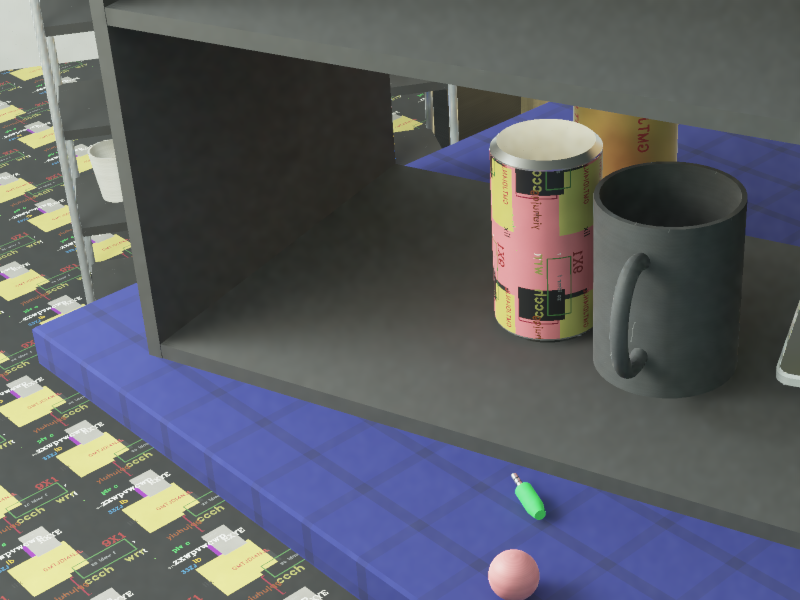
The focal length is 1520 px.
The plug at pixel (529, 498) lies at roughly 796 millimetres from the camera.
The can at pixel (544, 227) lies at roughly 878 millimetres from the camera.
The ball at pixel (513, 575) lies at roughly 727 millimetres from the camera.
The mug at pixel (668, 277) lies at roughly 824 millimetres from the camera.
